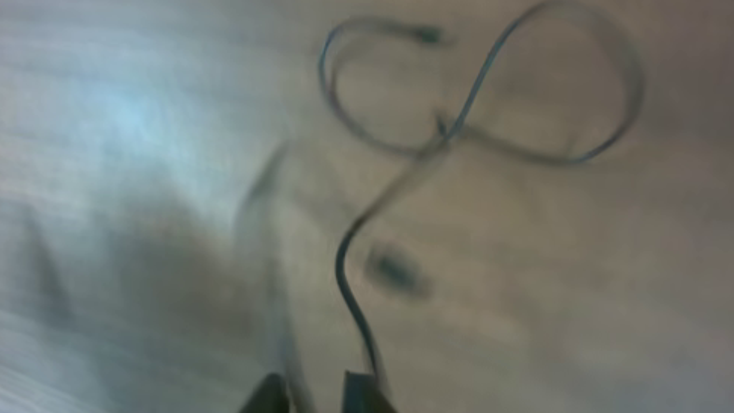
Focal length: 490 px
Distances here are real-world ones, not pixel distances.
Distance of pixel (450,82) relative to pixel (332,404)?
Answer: Looks like 22.5 centimetres.
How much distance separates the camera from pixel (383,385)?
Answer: Pixel (383,385) sits about 31.1 centimetres away.
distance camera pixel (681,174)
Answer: Its depth is about 31.5 centimetres.
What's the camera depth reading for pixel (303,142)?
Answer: Maybe 33.8 centimetres.
